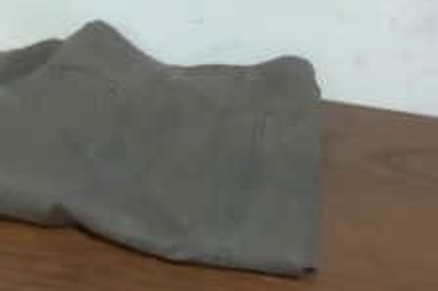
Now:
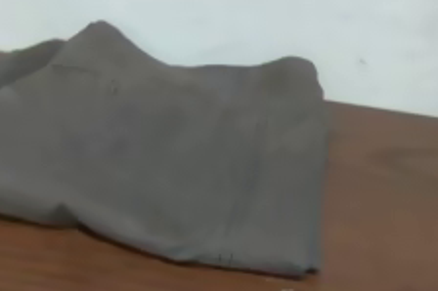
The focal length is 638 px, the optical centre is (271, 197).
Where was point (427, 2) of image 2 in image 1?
[425, 2]
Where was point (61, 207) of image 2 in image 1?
[58, 207]
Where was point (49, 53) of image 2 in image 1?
[46, 53]
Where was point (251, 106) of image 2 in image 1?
[249, 106]
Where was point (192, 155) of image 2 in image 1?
[190, 155]
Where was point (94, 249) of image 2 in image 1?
[92, 249]
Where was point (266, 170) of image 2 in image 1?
[264, 170]
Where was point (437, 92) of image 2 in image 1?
[435, 92]
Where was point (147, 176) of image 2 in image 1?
[145, 176]
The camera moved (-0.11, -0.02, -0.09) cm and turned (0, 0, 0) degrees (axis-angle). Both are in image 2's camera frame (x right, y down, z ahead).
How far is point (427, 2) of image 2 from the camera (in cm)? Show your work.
In image 1: (425, 2)
Lens distortion: small
Without the rotation = (425, 2) rotated by (0, 0, 0) degrees = (425, 2)
Disparity in x = 425 - 427 = -2 px, too small to triangulate
Estimated depth ~ 55.6 cm
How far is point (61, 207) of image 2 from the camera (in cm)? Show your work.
In image 1: (58, 207)
Lens distortion: small
Without the rotation = (58, 207) rotated by (0, 0, 0) degrees = (58, 207)
Disparity in x = 58 - 61 = -3 px, too small to triangulate
Estimated depth ~ 38.0 cm
